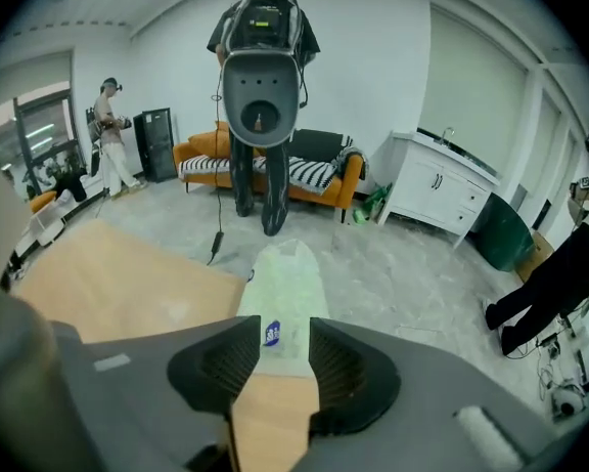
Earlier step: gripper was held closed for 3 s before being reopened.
Distance of the surface at (310, 155) from the lens? -> roughly 138.9 centimetres
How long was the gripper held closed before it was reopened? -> 3 s
Where along the depth axis is the orange sofa located at (202, 153), counting from the camera? -> roughly 110.6 centimetres
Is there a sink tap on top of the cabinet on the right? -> Yes, there is.
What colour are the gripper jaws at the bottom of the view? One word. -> Black
Estimate depth: the surface at (404, 124). -> roughly 110.6 centimetres
How far back from the surface at (196, 214) is the surface at (296, 203) along the optical axis? -> roughly 27.4 centimetres
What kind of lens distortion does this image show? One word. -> Fisheye
